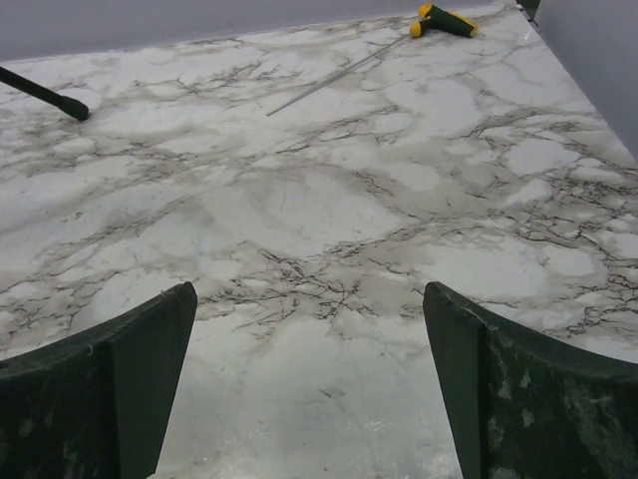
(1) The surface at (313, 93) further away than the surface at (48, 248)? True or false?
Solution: True.
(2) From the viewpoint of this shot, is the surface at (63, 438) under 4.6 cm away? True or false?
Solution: False.
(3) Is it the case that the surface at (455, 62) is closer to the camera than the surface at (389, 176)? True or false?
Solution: False.
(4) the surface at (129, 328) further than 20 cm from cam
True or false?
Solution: False.
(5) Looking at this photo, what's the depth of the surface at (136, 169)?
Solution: It's about 35.8 cm away.
